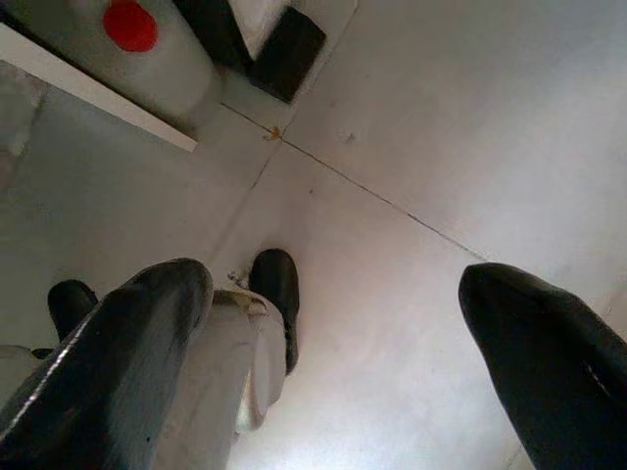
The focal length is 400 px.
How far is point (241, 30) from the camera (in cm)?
49.2
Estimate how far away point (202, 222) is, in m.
0.626
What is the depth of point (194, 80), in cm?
52.9
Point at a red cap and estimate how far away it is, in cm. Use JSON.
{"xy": [131, 24], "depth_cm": 37.8}
